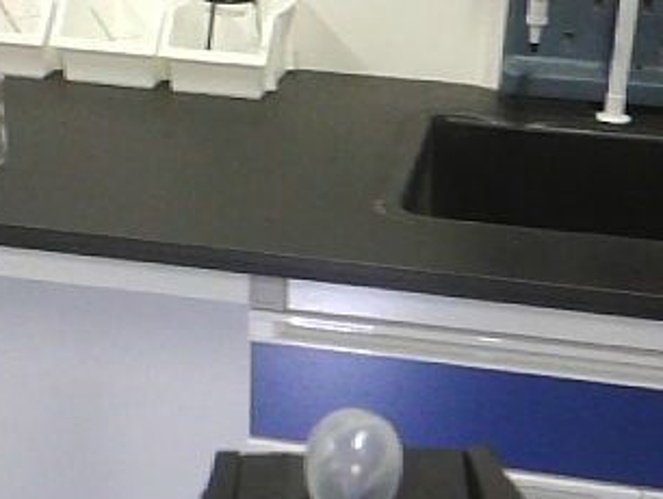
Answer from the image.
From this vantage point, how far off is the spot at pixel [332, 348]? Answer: Roughly 1.015 meters.
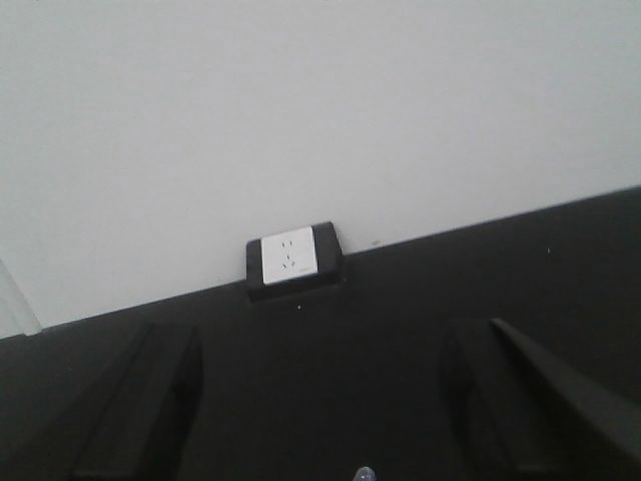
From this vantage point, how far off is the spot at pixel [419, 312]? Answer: Roughly 0.601 meters.
